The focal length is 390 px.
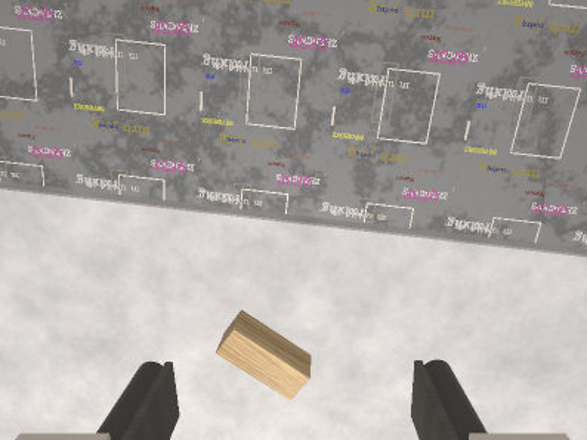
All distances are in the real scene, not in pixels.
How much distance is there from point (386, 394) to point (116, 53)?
3.783 feet

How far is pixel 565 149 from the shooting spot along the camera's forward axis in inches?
44.64

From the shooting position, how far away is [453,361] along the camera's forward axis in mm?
455

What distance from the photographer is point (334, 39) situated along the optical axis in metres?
1.10

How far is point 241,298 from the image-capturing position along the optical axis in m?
0.45

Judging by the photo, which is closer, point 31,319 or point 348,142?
point 31,319

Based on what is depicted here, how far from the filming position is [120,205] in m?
0.43

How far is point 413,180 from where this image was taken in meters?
1.19

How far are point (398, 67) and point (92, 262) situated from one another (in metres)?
0.97

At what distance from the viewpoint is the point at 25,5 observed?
1.13m

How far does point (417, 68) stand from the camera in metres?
1.10

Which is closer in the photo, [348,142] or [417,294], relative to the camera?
[417,294]

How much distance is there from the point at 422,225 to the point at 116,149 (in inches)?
38.59

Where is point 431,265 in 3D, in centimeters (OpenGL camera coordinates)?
(15.1, -5.0, -42.6)

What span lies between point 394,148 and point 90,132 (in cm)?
92.3

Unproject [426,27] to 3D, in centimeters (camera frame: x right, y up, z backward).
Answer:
(36.5, 52.6, -107.5)
